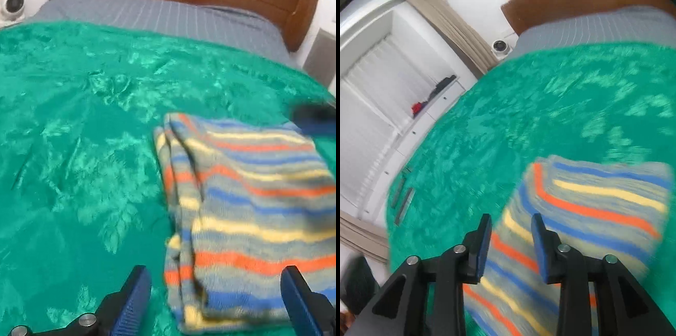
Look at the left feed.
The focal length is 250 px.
Q: how far away is the green bedspread at (27, 163) from the camera in this shot
A: roughly 204 mm
Q: how far away is the nightstand at (329, 54) from the camera in this shot
A: roughly 1292 mm
Q: how far away is point (90, 178) from the camera in this shot
A: roughly 204 mm
Q: how far away is point (270, 147) from the camera in this shot
A: roughly 256 mm
Q: how far away is point (298, 289) from the camera in this shot
A: roughly 81 mm
Q: how far away is point (216, 180) from the camera in this shot
A: roughly 189 mm
Q: What depth does the camera see point (305, 295) at?
A: roughly 75 mm
